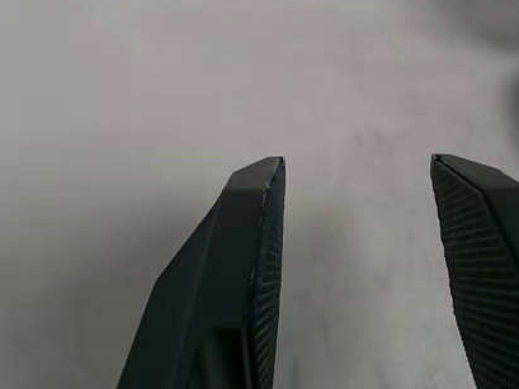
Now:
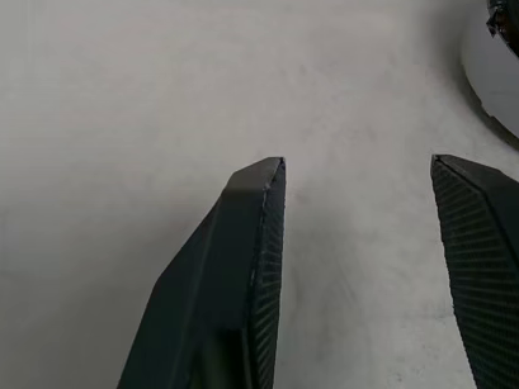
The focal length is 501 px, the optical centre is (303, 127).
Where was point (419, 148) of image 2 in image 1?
hidden
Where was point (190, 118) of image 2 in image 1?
hidden
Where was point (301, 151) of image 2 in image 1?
[378, 227]
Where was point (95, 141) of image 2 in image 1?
[166, 210]
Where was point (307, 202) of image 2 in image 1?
[387, 286]
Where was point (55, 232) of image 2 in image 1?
[126, 313]
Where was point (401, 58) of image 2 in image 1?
[477, 124]
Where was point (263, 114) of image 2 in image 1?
[337, 185]
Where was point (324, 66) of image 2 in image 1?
[397, 132]
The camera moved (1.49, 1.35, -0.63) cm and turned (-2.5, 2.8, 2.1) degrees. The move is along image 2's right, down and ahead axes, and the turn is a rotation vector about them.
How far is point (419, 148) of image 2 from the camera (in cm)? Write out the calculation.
Match in image 1: hidden, so can't triangulate
Estimated depth ≈ 14.8 cm
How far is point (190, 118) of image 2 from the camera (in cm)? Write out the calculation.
Match in image 1: hidden, so can't triangulate
Estimated depth ≈ 14.3 cm
